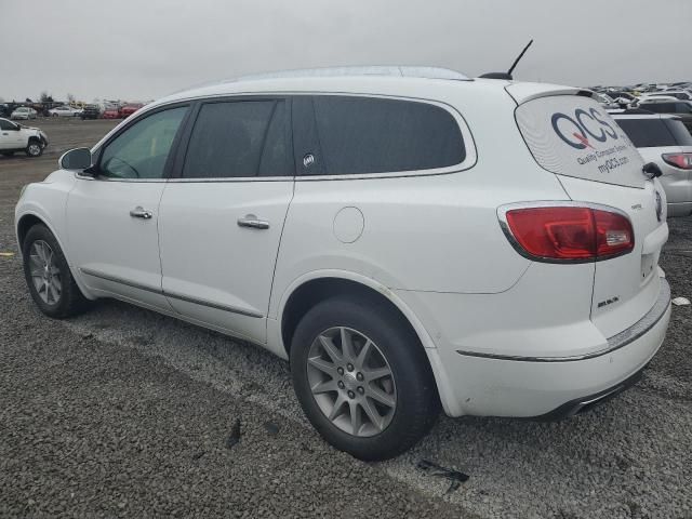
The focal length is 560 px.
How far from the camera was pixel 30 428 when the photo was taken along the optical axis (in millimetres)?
2799

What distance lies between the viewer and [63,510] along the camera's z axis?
224 centimetres

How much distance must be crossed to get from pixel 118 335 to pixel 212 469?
6.11 feet

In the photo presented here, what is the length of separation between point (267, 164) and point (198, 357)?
1.51 m

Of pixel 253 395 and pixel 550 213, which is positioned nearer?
pixel 550 213

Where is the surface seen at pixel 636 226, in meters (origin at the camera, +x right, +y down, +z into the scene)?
(1.16, -0.13, 2.23)

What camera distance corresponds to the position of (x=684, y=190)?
22.2 ft

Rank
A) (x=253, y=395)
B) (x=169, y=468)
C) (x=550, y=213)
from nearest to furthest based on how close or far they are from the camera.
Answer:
1. (x=550, y=213)
2. (x=169, y=468)
3. (x=253, y=395)

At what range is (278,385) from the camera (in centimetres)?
329

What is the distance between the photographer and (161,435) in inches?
108

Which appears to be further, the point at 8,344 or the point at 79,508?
the point at 8,344

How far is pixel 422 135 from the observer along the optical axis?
2322 mm

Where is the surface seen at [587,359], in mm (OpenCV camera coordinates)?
(869, 360, 2010)

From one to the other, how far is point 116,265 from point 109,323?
2.69ft

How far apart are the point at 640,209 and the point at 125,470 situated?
2.47m

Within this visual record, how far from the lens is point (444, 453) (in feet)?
8.63

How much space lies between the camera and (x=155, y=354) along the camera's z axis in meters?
3.70

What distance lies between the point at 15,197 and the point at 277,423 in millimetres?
10616

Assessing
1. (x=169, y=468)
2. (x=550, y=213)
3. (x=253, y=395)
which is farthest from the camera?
(x=253, y=395)

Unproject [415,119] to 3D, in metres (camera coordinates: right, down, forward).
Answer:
(0.29, -0.59, 2.35)

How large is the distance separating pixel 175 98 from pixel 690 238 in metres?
6.54

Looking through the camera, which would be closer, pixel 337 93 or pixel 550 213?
pixel 550 213

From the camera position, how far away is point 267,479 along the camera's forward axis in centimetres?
243
